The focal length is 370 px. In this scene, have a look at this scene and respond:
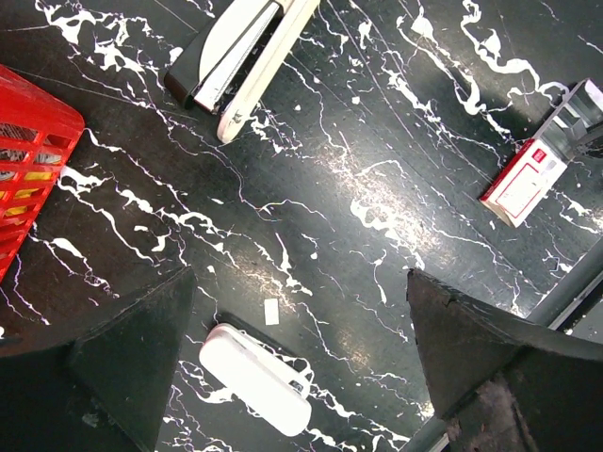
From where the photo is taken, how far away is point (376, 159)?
0.314m

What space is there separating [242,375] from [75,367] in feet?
0.767

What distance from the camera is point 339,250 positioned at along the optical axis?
325 millimetres

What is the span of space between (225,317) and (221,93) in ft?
0.619

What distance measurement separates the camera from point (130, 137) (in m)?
0.298

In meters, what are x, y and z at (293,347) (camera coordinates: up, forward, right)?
(-0.109, 0.337, -0.009)

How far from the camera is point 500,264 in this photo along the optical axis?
1.107ft

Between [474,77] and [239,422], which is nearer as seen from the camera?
[474,77]

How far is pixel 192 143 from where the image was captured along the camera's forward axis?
30.2 cm

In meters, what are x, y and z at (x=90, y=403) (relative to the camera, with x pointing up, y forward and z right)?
(-0.037, 0.078, -0.045)

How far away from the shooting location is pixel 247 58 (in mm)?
276

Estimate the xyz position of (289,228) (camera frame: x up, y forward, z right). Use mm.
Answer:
(1, 319, -11)

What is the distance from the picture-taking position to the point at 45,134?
0.761 feet

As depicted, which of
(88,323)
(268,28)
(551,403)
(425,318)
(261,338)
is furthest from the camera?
(261,338)

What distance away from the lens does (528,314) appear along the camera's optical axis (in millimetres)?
348

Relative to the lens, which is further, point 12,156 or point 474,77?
point 474,77

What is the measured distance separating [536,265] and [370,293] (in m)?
0.159

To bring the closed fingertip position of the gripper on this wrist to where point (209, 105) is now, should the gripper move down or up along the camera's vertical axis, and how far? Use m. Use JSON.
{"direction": "up", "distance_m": 0.112}

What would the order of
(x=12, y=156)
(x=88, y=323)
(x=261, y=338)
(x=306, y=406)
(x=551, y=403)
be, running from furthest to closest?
1. (x=261, y=338)
2. (x=306, y=406)
3. (x=12, y=156)
4. (x=88, y=323)
5. (x=551, y=403)

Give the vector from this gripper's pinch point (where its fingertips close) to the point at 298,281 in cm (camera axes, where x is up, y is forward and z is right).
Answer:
(-2.7, 17.8, -0.2)

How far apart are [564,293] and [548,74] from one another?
0.204 m

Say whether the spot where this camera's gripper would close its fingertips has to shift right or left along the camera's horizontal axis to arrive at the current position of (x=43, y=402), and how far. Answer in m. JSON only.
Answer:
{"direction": "left", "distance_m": 0.044}

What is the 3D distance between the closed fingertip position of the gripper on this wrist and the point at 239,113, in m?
0.182

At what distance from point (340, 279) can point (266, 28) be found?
0.694 feet

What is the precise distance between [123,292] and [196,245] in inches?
3.01

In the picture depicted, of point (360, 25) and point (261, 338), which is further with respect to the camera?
point (261, 338)

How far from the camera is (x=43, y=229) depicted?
1.000ft
